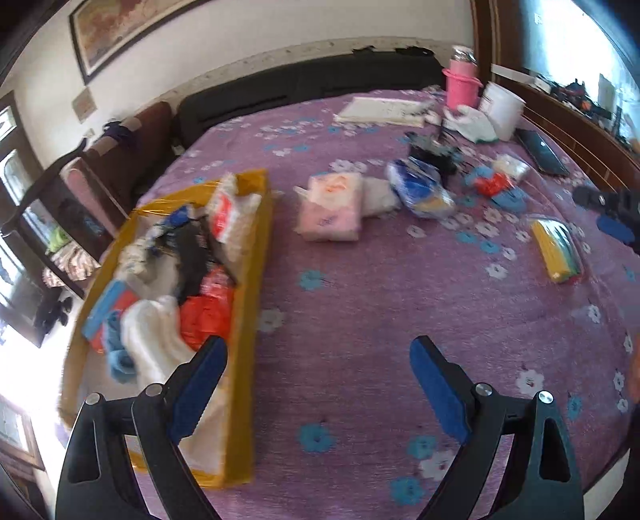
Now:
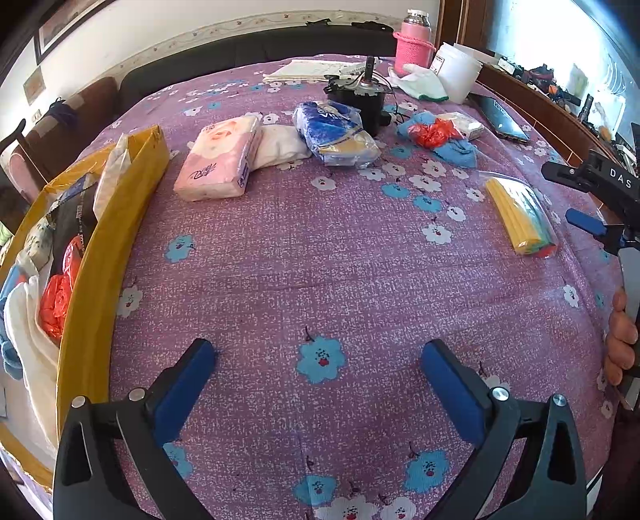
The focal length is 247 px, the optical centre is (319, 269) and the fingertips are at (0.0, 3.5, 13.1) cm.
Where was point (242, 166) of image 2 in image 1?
[359, 218]
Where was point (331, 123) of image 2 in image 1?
[420, 183]
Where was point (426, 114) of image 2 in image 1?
[486, 167]
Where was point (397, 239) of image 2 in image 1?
[470, 276]
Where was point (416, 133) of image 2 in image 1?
[479, 185]
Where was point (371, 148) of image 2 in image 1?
[451, 205]
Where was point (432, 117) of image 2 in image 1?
[491, 171]
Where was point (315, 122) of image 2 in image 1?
[408, 182]
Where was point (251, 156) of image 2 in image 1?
[361, 208]
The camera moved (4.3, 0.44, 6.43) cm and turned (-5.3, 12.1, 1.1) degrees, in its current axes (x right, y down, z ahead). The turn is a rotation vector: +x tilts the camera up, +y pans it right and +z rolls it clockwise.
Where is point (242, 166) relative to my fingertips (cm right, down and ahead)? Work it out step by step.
Same point in image 1: (359, 218)
Lens distortion: too large to triangulate
Depth ≈ 15.9 cm
Right of the camera ≈ -5.4 cm
Down from the camera ≈ -7.3 cm
Offset = (right, down, depth) − fingertips = (-5.4, -7.3, 15.9) − (0.0, 3.5, 13.1) = (-5.4, -10.8, 2.8) cm
Between the fingers? no
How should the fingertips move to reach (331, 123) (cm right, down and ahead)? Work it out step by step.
Same point in image 1: (420, 183)
Lens distortion: too large to triangulate
Depth ≈ 17.3 cm
Right of the camera ≈ 1.0 cm
Down from the camera ≈ -11.7 cm
Offset = (right, down, depth) − fingertips = (1.0, -11.7, 17.3) − (0.0, 3.5, 13.1) = (1.0, -15.2, 4.2) cm
Between the fingers? no
